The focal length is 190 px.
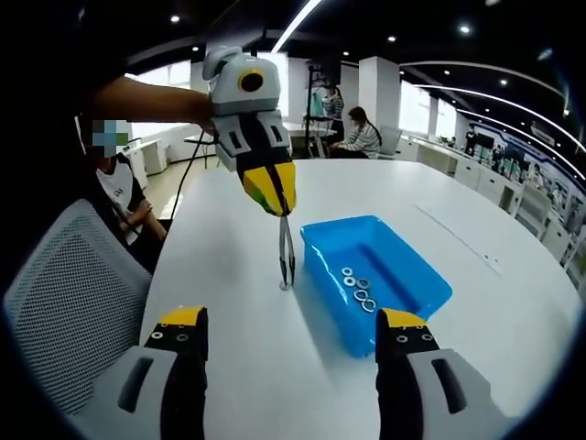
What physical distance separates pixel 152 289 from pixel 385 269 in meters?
0.325

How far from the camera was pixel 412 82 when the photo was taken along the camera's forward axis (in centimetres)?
340.3

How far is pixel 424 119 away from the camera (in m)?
3.993

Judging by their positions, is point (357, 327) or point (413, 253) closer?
point (357, 327)

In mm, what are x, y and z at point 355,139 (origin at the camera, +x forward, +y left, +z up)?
(1989, -697, 962)

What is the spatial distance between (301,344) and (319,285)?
0.247 feet

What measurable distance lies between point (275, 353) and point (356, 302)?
0.109 metres

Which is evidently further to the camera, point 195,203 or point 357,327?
point 195,203

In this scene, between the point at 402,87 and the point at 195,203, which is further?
the point at 402,87

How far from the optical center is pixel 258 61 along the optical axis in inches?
5.49

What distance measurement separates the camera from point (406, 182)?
0.588m

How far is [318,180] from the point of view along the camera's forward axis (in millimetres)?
555

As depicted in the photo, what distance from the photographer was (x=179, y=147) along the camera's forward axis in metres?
3.524

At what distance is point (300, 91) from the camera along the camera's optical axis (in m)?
3.555

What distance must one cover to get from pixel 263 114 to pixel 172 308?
255 millimetres

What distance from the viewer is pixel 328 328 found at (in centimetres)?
17.9

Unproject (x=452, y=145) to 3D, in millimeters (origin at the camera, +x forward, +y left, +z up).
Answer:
(3384, -4024, 2003)
